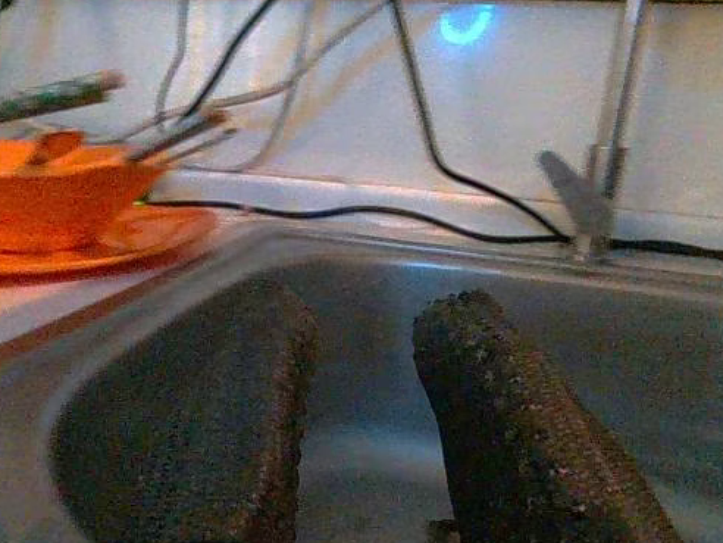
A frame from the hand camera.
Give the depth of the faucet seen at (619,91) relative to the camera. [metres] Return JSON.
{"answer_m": 0.427}
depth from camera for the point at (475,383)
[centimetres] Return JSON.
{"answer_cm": 8.0}
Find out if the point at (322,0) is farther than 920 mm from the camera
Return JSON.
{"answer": false}
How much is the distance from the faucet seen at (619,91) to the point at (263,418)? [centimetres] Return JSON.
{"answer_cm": 43.3}
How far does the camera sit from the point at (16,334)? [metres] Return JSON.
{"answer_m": 0.247}
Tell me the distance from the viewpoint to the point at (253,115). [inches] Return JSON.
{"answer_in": 20.4}
